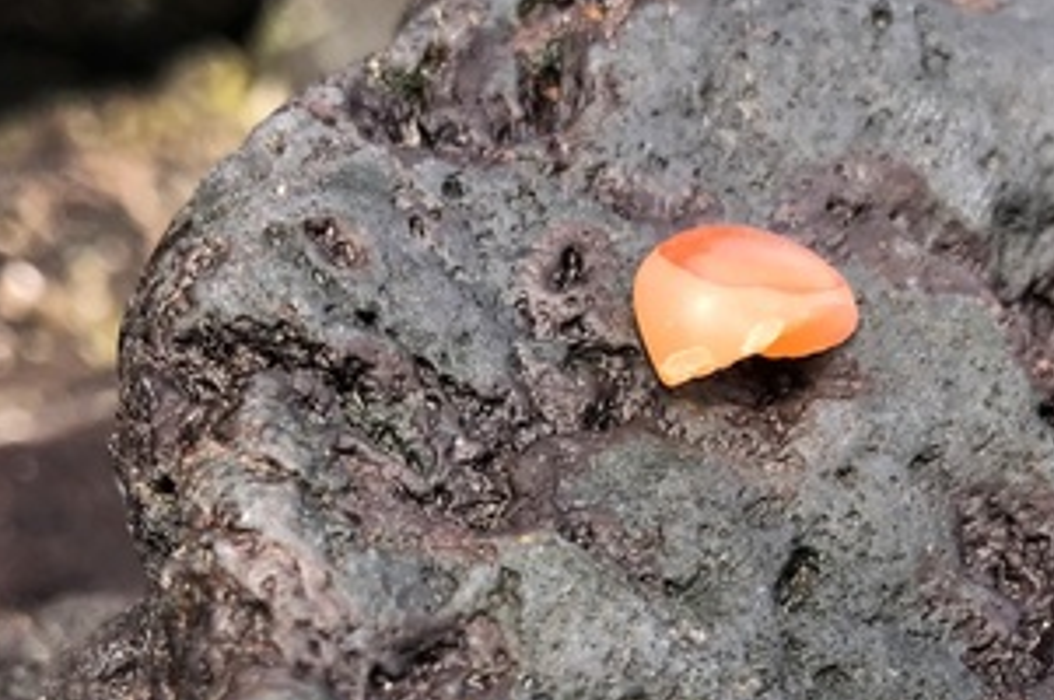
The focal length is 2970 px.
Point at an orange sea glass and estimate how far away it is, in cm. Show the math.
Pixel: (737, 302)
Opposite edges: (635, 306), (852, 295)
Span in the image = √((852 − 635)² + (306 − 295)²) = 217 px
Real span ≈ 1.6 cm
Distance from the camera = focal length × real span / span in the image = 2970 × 1.6 / 217 = 21.9 cm
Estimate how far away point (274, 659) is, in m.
0.208
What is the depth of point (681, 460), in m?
0.224
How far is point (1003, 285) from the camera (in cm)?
23.8
